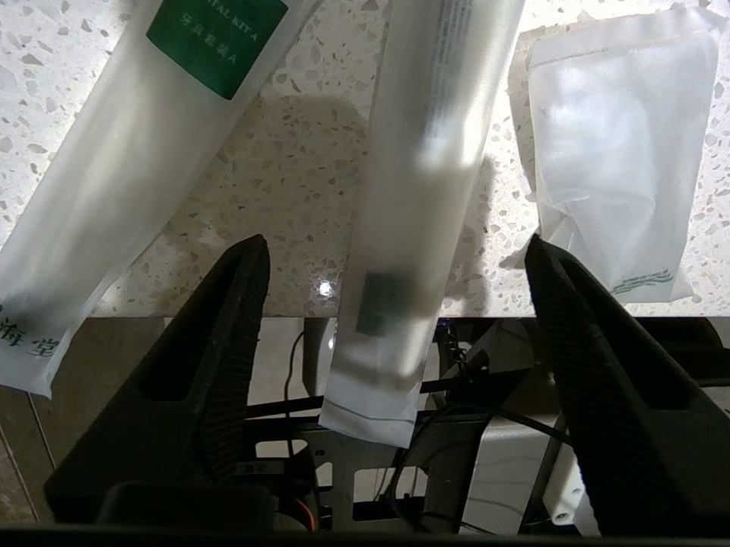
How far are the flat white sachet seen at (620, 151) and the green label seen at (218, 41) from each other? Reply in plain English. Roughly 11.5 centimeters in a straight line.
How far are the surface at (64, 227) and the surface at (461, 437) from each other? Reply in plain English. Roughly 27.7 centimeters in a straight line.
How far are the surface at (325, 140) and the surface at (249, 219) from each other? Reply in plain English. Roughly 3.7 centimeters in a straight line.
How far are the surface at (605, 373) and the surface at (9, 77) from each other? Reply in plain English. Roughly 16.6 centimeters in a straight line.
